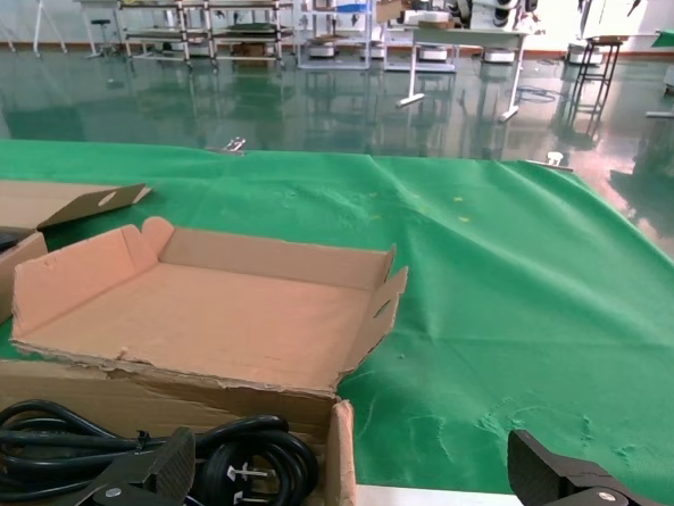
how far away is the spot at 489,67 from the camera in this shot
Depth: 419.9 cm.
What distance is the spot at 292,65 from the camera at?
443.1 cm from the camera.
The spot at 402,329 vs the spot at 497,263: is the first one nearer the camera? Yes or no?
Yes.
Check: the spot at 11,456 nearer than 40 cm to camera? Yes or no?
Yes.
